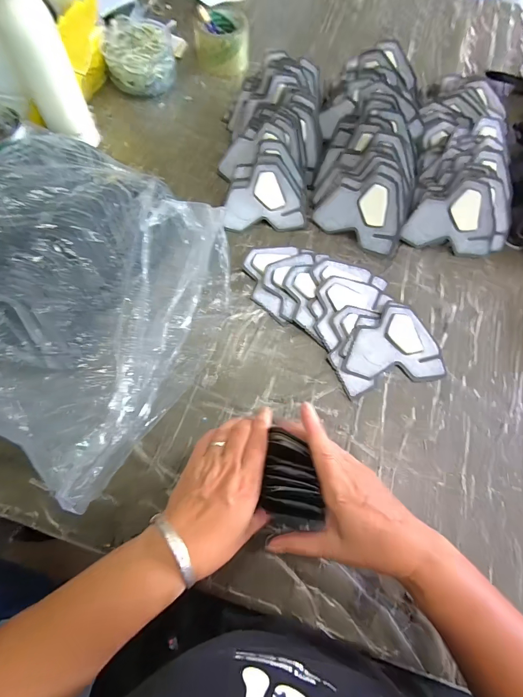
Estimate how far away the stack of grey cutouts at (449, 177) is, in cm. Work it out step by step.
Opposite edges: (481, 76), (453, 253)
Physical size ≈ 27.8 cm
Apparent size = √((481 − 453)² + (253 − 76)²) = 179 px
Focal length ≈ 350 px
Depth = focal length × physical size ÷ apparent size = 350 × 27.8 ÷ 179 = 54.4 cm
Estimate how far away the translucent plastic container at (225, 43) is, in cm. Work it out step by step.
Opposite edges: (220, 7), (220, 77)
Physical size ≈ 13.2 cm
Apparent size = 77 − 7 = 70 px
Depth = focal length × physical size ÷ apparent size = 350 × 13.2 ÷ 70 = 66.0 cm
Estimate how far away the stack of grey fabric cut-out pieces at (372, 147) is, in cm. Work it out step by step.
Opposite edges: (387, 41), (364, 250)
Physical size ≈ 31.8 cm
Apparent size = √((387 − 364)² + (250 − 41)²) = 210 px
Depth = focal length × physical size ÷ apparent size = 350 × 31.8 ÷ 210 = 53.0 cm
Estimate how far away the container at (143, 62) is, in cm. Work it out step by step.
Opposite edges: (137, 17), (137, 98)
Physical size ≈ 14.6 cm
Apparent size = 98 − 17 = 81 px
Depth = focal length × physical size ÷ apparent size = 350 × 14.6 ÷ 81 = 63.1 cm
